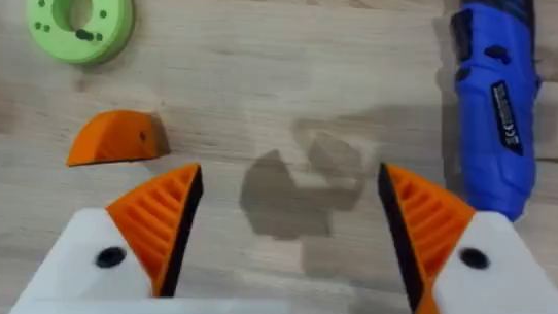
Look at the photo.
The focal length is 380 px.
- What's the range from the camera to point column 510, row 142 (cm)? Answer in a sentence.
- Looking through the camera, point column 510, row 142 is about 25.1 centimetres away.
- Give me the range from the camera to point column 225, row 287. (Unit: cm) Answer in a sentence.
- As far as I can tell, point column 225, row 287 is 32.9 centimetres from the camera.
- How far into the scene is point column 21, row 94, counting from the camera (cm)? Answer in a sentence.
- From the viewpoint of this photo, point column 21, row 94 is 35.0 centimetres away.
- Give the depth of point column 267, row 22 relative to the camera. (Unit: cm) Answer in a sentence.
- Measured from the camera, point column 267, row 22 is 31.4 centimetres away.
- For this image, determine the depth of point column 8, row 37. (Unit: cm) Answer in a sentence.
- In camera coordinates, point column 8, row 37 has a depth of 35.0 centimetres.
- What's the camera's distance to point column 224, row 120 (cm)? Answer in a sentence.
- The camera sees point column 224, row 120 at a depth of 32.3 centimetres.
